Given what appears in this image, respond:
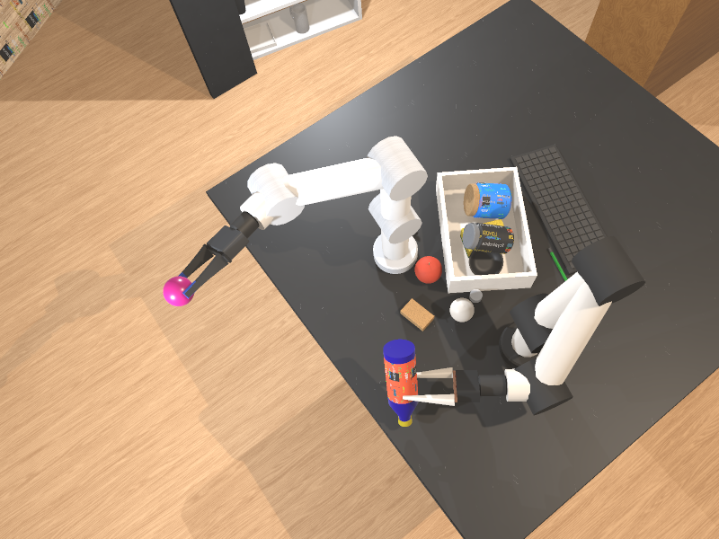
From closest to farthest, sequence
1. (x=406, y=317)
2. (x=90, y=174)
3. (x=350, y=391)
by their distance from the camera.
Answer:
(x=406, y=317)
(x=350, y=391)
(x=90, y=174)

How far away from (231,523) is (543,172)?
142.9 cm

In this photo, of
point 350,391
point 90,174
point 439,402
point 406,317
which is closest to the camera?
point 439,402

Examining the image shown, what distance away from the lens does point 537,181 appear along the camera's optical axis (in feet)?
4.95

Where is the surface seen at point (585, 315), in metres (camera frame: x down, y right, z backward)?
(0.084, 0.409, -1.051)

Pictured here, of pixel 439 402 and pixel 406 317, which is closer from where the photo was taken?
pixel 439 402

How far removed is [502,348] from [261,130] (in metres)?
1.59

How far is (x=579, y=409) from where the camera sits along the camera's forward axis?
50.57 inches

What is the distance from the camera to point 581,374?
131.6 centimetres

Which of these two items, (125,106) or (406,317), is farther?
(125,106)

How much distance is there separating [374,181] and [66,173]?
1.87m

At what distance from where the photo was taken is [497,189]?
4.627 feet

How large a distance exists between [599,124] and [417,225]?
68.7 centimetres

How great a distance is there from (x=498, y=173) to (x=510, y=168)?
31 mm

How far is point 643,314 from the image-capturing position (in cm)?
136.3

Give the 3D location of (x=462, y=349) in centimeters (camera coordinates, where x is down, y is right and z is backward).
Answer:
(18.6, 24.1, -135.7)

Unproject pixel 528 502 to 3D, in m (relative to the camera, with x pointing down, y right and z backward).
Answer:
(0.488, 0.352, -1.213)

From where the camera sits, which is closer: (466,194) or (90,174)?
(466,194)

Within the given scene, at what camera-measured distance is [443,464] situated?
1254mm

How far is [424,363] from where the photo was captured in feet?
4.42

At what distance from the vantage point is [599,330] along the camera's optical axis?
1355 millimetres

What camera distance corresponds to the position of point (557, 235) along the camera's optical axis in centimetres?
144.2

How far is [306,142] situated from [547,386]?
0.92 m
